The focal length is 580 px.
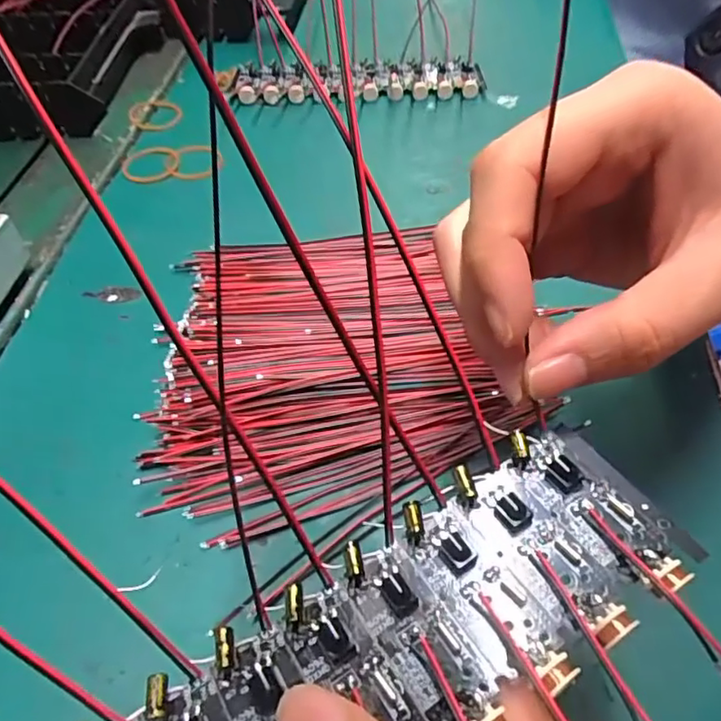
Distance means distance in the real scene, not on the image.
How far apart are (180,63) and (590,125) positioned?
1.189 ft

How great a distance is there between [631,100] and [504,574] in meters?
0.109

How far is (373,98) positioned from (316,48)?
144mm

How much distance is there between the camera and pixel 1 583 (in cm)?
19.2

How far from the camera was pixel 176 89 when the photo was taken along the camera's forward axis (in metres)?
0.388

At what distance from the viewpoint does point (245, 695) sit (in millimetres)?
116

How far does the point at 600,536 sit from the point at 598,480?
14 millimetres

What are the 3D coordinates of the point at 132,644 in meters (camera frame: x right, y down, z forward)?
(-0.069, 0.086, 0.177)

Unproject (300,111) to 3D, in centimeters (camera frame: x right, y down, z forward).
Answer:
(-3.8, -15.7, 36.7)

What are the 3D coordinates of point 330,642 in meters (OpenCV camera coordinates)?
(-0.006, 0.058, 0.121)

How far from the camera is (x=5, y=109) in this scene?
337 mm

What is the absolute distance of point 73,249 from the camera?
290mm

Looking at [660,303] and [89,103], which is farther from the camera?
[89,103]

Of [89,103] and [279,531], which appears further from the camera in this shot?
[89,103]

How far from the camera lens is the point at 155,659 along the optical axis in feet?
0.575

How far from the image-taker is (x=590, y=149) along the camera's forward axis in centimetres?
13.1

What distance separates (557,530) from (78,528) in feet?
0.523

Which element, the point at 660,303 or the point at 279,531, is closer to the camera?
the point at 660,303

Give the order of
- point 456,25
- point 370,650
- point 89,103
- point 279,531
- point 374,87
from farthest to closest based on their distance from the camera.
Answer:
1. point 456,25
2. point 374,87
3. point 89,103
4. point 279,531
5. point 370,650

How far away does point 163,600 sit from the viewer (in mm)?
185

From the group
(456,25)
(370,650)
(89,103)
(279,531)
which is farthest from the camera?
(456,25)

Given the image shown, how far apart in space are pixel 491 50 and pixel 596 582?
1.971 feet

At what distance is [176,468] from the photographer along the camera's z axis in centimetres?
20.9
